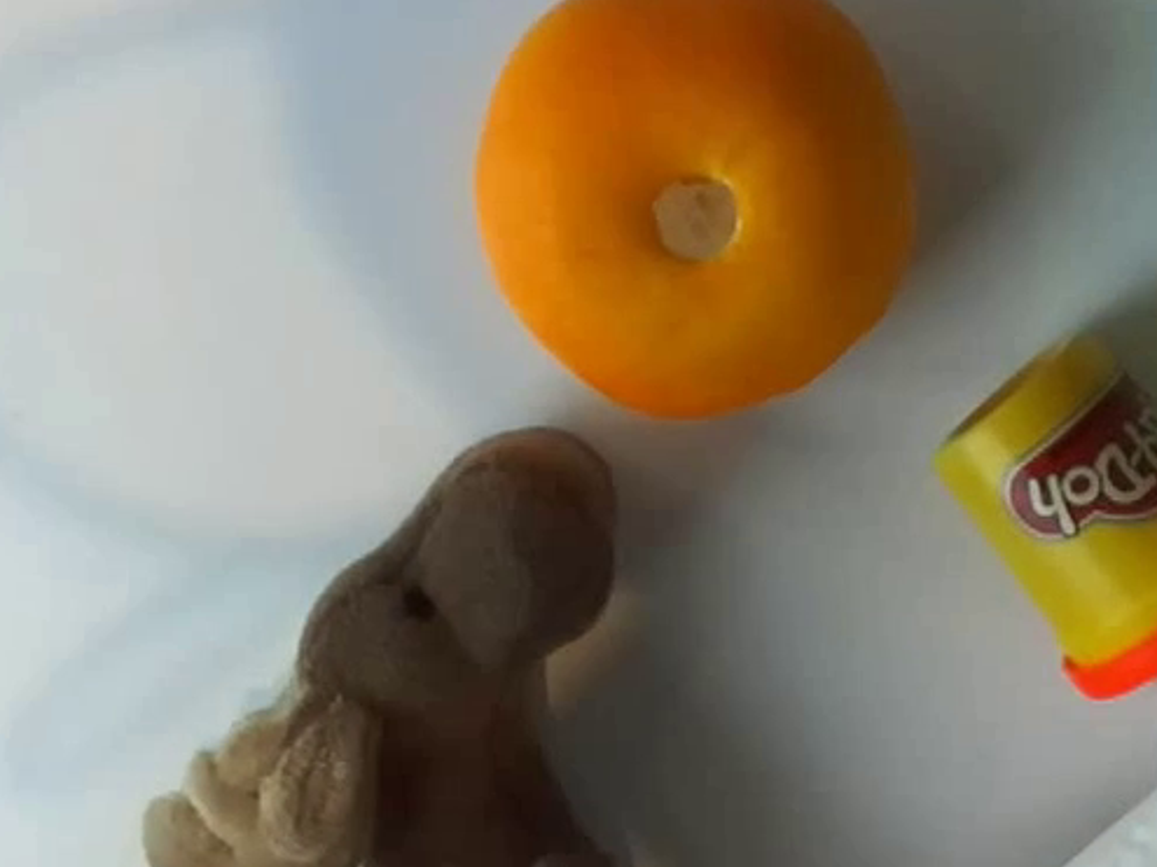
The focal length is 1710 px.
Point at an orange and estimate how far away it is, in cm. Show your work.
Pixel: (695, 181)
Opposite edges: (490, 255), (900, 118)
Apparent size = √((900 - 490)² + (255 - 118)²) = 432 px
True size ≈ 7.3 cm
Depth = focal length × true size / apparent size = 1710 × 7.3 / 432 = 28.9 cm
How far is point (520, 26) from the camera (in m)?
0.32
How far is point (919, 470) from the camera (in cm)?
34.9
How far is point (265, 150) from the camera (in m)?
0.34
